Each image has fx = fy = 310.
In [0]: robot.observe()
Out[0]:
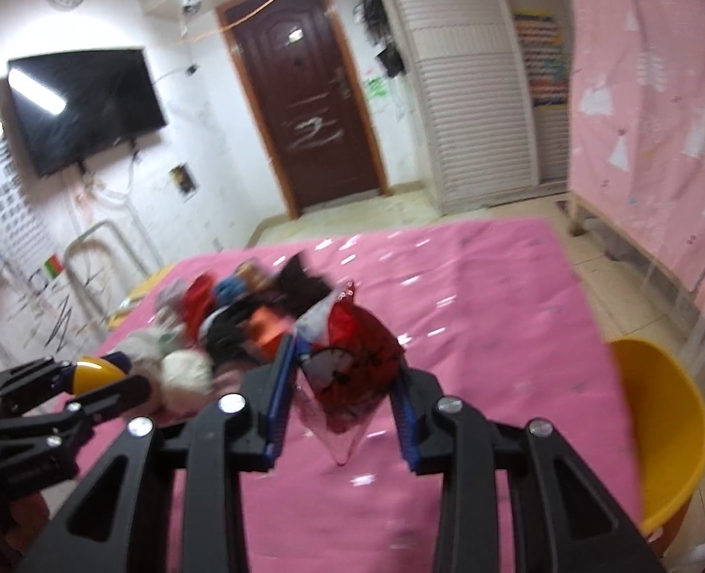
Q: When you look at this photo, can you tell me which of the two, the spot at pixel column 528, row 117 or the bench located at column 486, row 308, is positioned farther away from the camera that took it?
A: The spot at pixel column 528, row 117
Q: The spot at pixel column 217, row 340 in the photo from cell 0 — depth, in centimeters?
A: About 20.8 cm
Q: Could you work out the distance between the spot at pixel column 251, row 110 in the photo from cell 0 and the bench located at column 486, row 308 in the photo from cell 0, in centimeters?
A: About 250.2 cm
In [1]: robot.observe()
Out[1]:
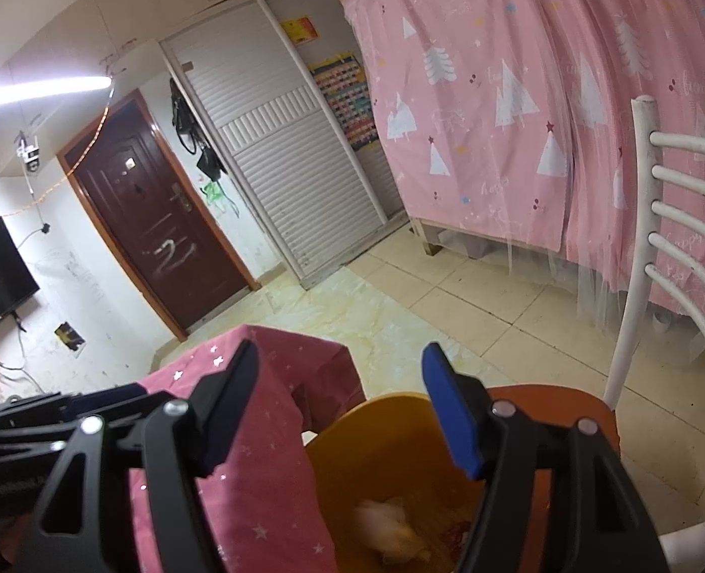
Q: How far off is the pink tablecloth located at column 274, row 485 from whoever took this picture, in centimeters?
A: About 20.1 cm
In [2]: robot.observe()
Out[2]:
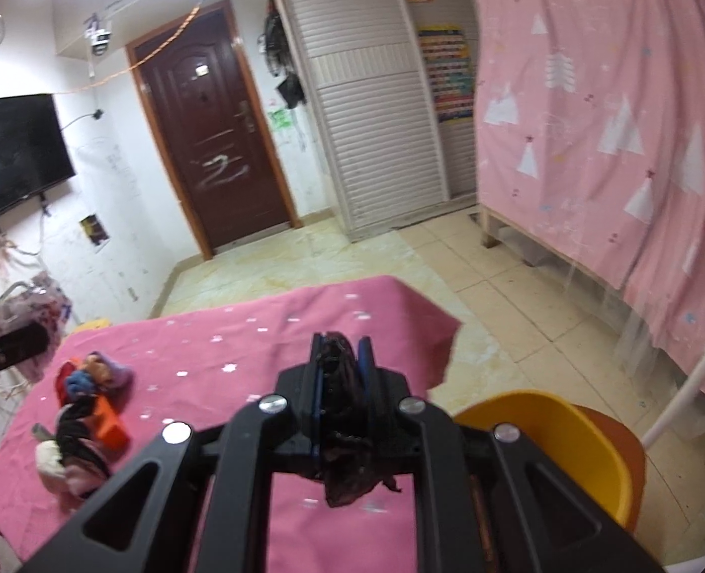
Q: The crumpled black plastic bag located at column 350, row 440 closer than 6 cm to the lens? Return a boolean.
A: False
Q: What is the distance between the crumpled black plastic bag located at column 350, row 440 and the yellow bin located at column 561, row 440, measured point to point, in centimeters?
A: About 31.3 cm
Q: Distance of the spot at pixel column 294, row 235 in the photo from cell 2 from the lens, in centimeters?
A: About 241.7 cm
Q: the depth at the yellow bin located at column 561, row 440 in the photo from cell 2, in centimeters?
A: About 25.5 cm
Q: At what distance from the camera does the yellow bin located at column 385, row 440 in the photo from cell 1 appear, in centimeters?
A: About 34.8 cm
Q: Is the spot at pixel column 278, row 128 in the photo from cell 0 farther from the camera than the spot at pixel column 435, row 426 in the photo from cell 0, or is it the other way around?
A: The spot at pixel column 278, row 128 in the photo from cell 0
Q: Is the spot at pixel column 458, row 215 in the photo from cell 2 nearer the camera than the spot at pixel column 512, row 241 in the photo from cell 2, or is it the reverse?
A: The spot at pixel column 512, row 241 in the photo from cell 2
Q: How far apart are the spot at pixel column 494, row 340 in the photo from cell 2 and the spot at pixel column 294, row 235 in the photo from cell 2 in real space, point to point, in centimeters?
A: About 176.2 cm
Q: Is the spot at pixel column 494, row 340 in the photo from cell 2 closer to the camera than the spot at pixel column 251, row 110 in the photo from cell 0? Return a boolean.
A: True
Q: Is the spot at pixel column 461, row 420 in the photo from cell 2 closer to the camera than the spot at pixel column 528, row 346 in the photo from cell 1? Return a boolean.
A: True
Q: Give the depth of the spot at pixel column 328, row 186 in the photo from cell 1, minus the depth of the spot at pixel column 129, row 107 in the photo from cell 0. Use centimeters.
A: 92.1 cm
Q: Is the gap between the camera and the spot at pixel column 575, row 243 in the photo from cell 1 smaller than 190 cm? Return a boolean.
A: True
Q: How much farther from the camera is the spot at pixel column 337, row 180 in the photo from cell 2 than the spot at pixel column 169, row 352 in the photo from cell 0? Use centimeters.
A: 158.8 cm
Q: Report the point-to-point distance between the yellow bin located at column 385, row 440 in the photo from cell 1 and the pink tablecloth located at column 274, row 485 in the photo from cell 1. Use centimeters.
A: About 18.1 cm
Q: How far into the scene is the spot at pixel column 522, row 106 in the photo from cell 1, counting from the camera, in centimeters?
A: About 75.5 cm
